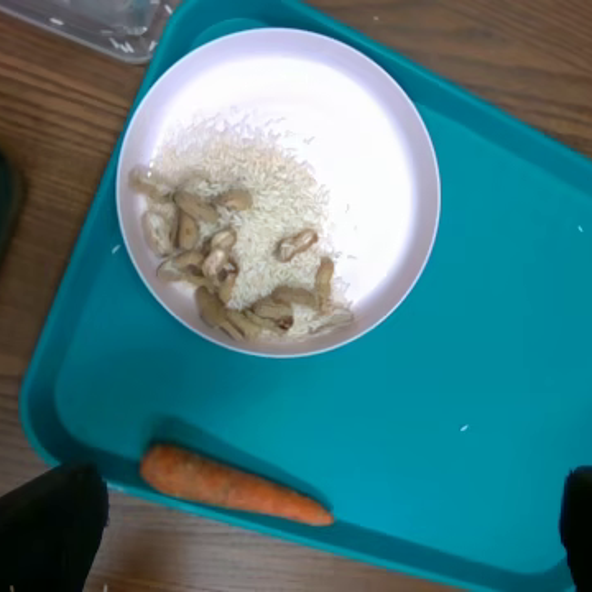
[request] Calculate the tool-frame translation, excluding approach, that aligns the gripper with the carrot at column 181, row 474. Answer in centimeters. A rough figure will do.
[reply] To center the carrot at column 181, row 474 on the tool axis, the gripper moves 9 centimeters to the left and 16 centimeters down.
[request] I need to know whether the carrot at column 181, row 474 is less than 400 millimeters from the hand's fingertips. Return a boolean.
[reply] true
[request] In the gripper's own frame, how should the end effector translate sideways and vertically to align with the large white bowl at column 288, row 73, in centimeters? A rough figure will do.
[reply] The sideways and vertical offset from the gripper's axis to the large white bowl at column 288, row 73 is 3 centimeters to the left and 5 centimeters up.
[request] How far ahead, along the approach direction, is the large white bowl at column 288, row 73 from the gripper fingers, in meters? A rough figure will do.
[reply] 0.26 meters in the pointing direction.
